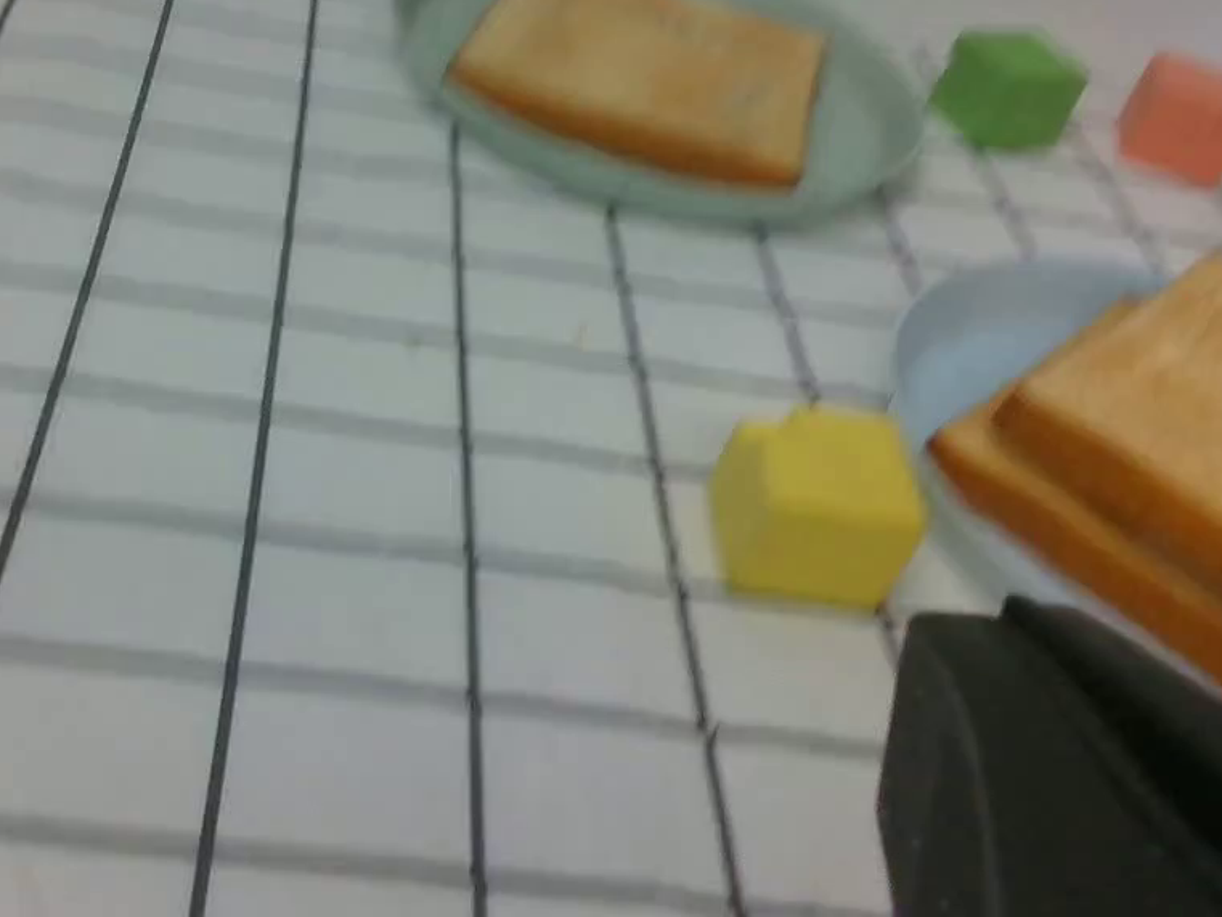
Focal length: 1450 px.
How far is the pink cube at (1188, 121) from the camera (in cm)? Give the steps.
Real size ~ 4.2 cm
Edge pixels: (1170, 172), (1209, 65)
Apparent size = sqrt((1209 - 1170)**2 + (172 - 65)**2) = 114 px
Distance = focal length * real size / apparent size = 1450 * 4.2 / 114 = 53.4 cm
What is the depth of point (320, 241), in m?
0.430
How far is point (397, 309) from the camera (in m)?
0.415
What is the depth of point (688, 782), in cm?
29.8
